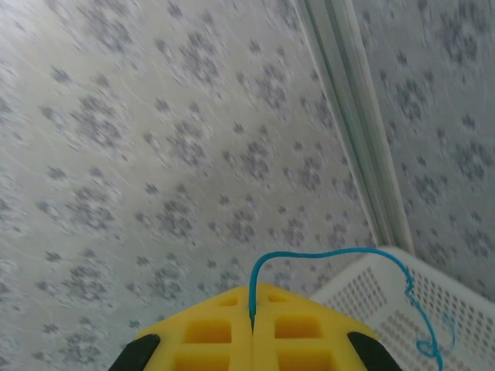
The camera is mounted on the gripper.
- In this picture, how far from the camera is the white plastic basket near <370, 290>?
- roughly 49.6 centimeters
